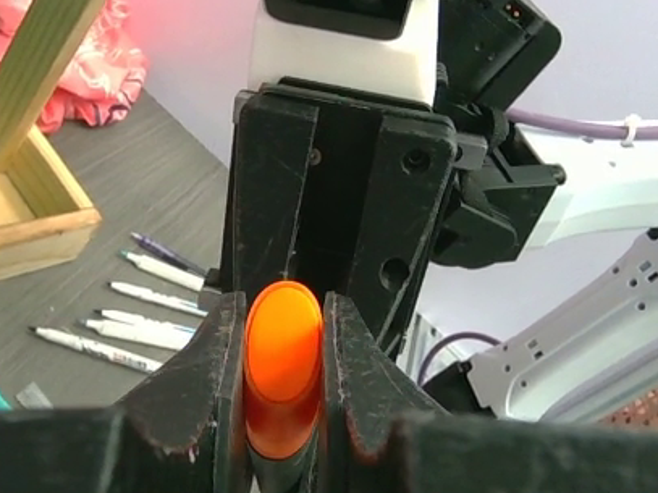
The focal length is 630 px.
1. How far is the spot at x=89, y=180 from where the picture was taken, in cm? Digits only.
60.5
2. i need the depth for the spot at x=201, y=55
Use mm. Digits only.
814
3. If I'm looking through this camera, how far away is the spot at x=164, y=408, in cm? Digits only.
8.0
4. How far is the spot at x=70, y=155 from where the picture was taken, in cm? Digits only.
60.6
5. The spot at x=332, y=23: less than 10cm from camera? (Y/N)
N
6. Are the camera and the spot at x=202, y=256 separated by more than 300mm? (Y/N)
Y
